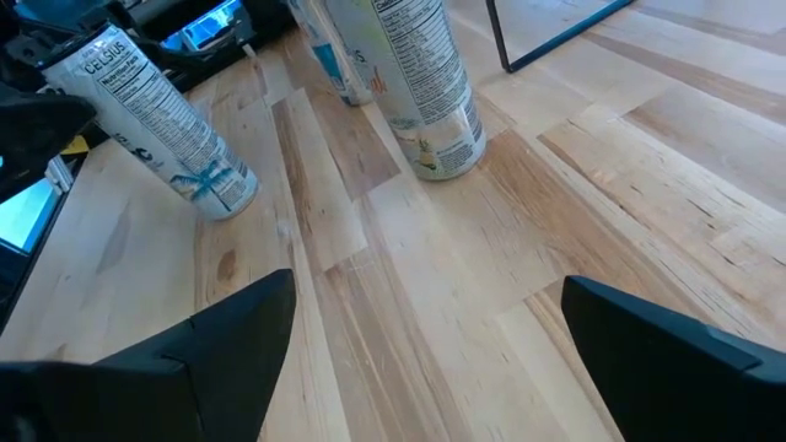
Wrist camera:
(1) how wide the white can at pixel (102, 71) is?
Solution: 5.4 cm
